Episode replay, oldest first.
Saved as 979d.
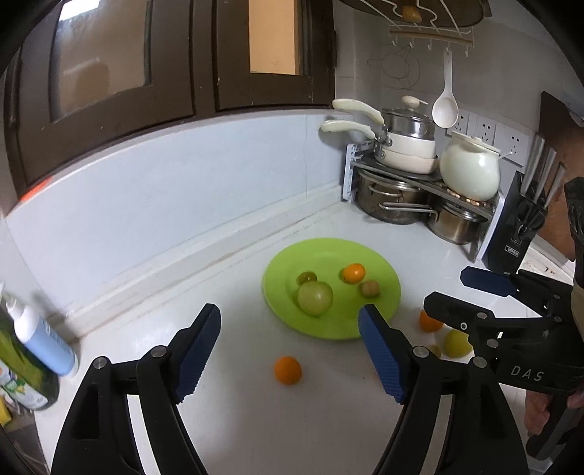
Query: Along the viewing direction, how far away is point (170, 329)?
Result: 0.287 metres
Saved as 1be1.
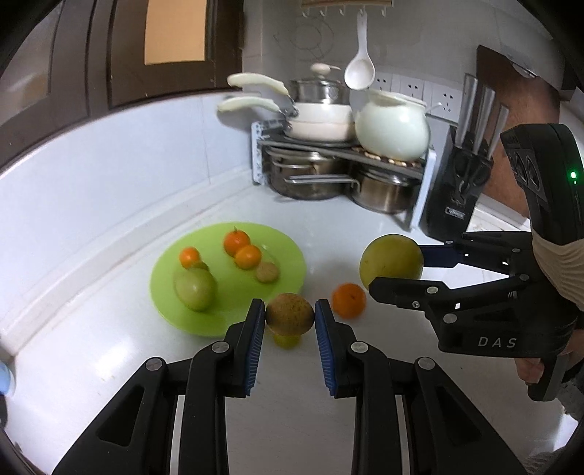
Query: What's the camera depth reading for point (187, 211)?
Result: 0.422 metres
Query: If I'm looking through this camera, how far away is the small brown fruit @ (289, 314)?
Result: 0.115 metres
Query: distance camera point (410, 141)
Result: 0.324 metres
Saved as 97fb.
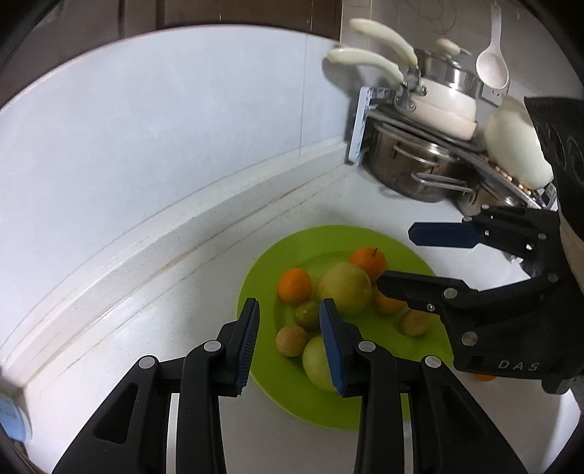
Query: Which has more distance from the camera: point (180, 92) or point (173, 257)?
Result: point (173, 257)
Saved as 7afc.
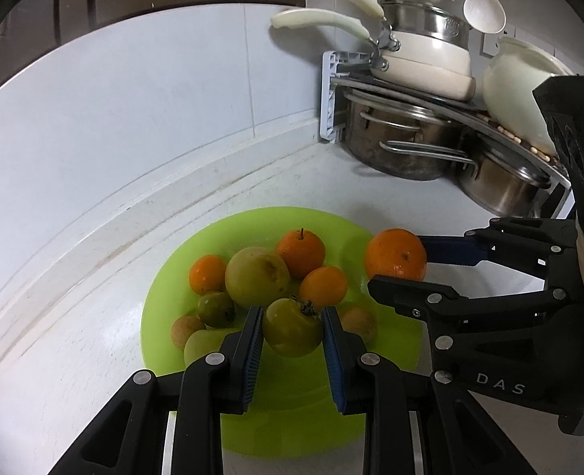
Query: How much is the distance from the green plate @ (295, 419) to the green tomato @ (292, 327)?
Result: 0.077 metres
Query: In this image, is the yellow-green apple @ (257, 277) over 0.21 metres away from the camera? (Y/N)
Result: N
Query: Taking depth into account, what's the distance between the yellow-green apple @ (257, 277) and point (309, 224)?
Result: 0.098 metres
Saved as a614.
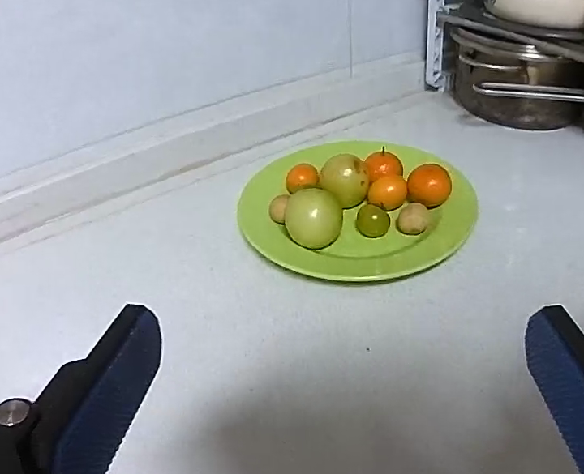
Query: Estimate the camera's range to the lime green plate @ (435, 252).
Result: 0.388 metres
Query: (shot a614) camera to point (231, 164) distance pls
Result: 0.568 metres
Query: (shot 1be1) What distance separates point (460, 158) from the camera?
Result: 0.278 metres
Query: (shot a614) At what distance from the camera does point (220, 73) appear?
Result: 0.540 metres
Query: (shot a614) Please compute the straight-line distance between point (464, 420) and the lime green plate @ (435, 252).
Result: 0.147 metres
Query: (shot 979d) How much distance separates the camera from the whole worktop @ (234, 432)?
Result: 0.179 metres
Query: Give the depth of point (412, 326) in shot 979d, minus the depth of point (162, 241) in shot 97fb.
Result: 0.068 metres
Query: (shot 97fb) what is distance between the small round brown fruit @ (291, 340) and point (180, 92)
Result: 0.238 metres
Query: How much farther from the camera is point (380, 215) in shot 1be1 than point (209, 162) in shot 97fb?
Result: 0.242 metres
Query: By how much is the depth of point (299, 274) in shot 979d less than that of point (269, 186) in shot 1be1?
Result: 0.192 metres
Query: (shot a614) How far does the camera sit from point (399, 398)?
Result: 0.306 metres
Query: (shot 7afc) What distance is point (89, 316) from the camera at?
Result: 0.179 metres
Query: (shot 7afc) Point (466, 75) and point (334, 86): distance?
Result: 0.205 metres
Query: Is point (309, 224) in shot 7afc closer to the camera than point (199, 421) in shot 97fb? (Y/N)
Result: N
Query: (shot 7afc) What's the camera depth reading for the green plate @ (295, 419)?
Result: 0.122 metres
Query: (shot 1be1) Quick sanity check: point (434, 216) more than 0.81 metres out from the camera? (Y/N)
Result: N
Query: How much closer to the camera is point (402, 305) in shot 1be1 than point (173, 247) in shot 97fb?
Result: 0.113 metres
